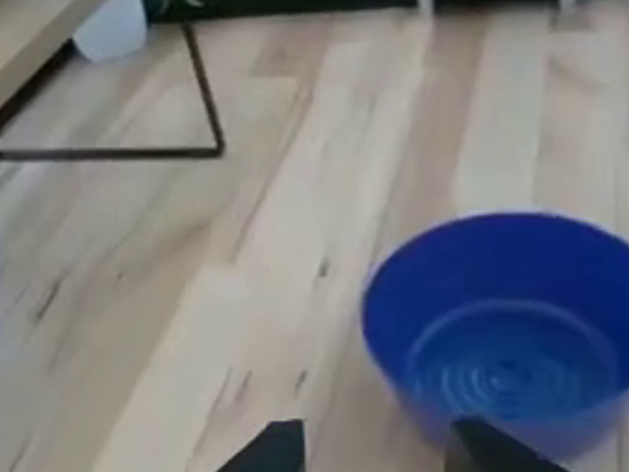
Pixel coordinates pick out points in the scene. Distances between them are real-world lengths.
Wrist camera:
the spot at (177, 461) ↔ the spot at (49, 156) distance - 32.5 cm
the spot at (182, 194) range from camera - 52.2 cm
estimated depth of the spot at (136, 156) - 57.1 cm
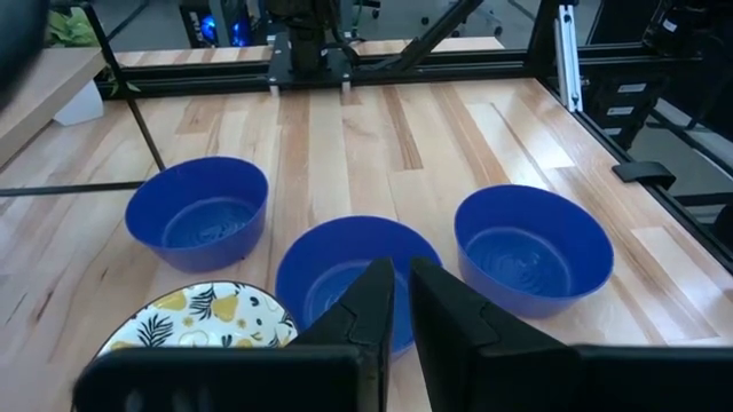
the spot at (157, 263) ↔ the spot at (227, 177) distance - 10.6 cm
the spot at (157, 263) range from camera - 34.3 cm
estimated depth of the spot at (120, 212) - 39.4 cm
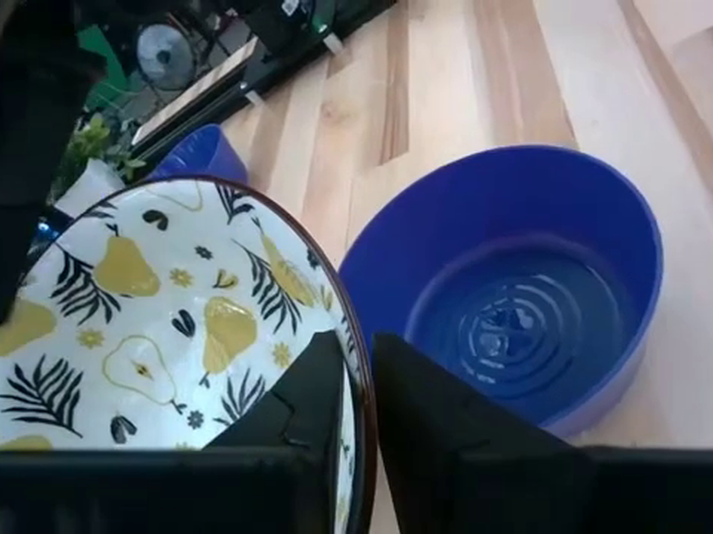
the spot at (441, 352) ↔ the spot at (239, 328) distance - 10.6 cm
the spot at (667, 341) range from camera - 17.4 cm
estimated depth of the spot at (239, 328) - 15.2 cm
